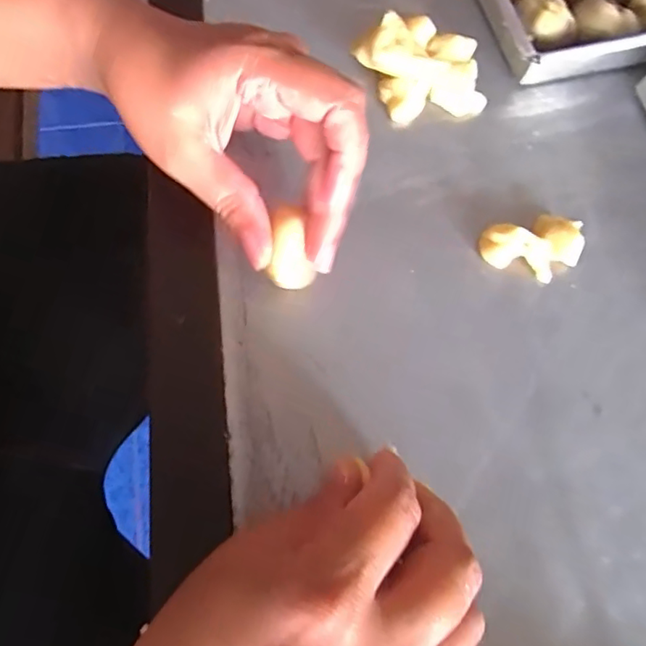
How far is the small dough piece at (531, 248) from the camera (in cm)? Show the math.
Endpoints: (480, 235), (580, 257)
True size ≈ 5.6 cm
Apparent size = √((580 − 480)² + (257 − 235)²) = 102 px
Focal length ≈ 570 px
Depth = focal length × true size / apparent size = 570 × 5.6 / 102 = 31.3 cm
